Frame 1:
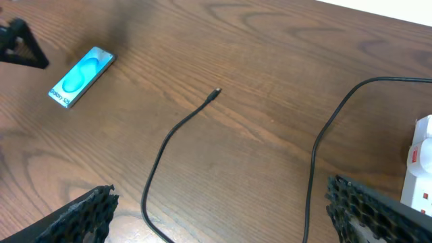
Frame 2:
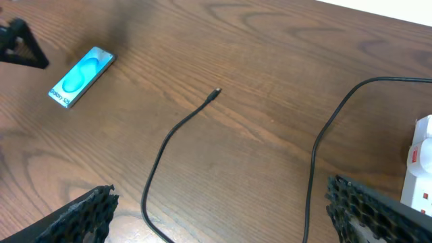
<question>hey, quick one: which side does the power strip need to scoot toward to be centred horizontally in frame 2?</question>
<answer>left</answer>
